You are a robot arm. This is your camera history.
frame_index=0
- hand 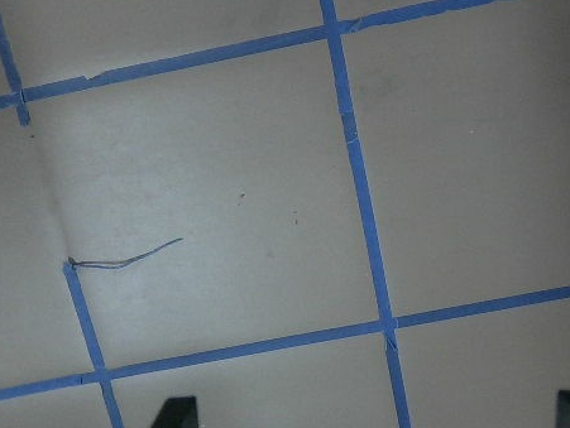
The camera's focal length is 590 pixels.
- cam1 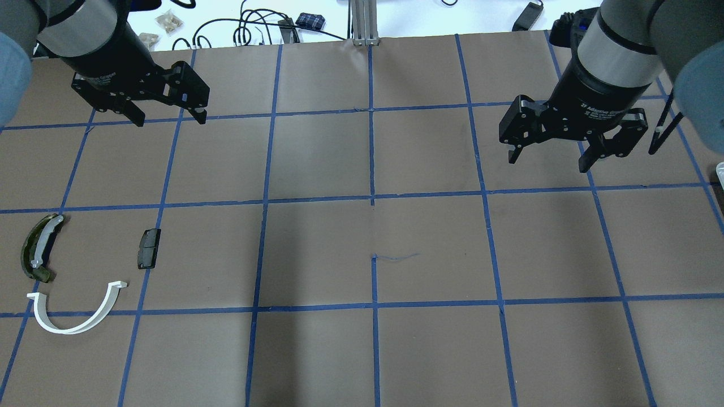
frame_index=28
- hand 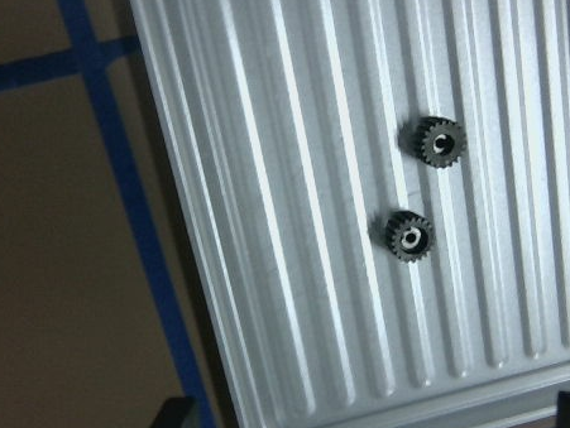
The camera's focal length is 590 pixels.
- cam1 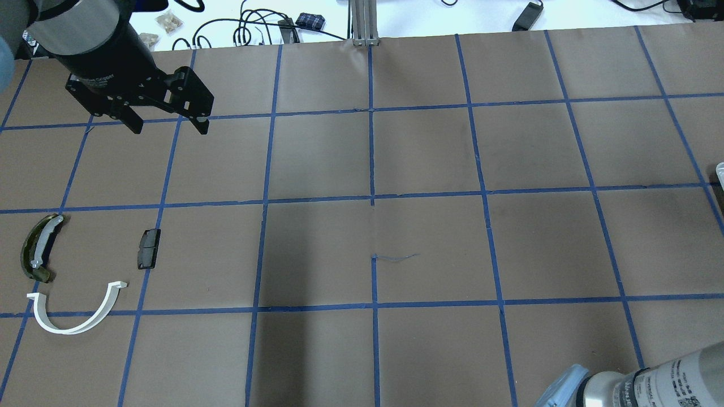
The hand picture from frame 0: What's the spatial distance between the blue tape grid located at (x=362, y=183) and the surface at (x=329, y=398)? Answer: 7.4 inches
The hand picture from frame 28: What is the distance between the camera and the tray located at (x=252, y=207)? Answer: 10.4 inches
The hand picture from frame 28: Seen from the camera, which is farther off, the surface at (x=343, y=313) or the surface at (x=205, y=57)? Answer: the surface at (x=343, y=313)
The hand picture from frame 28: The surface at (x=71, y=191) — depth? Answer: 10.1 inches
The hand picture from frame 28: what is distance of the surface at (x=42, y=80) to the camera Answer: 9.6 inches
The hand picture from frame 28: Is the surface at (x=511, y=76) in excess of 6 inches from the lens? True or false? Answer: true
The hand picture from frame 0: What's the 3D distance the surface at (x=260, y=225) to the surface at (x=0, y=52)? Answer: 9.3 inches
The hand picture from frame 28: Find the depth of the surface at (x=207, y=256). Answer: 10.4 inches
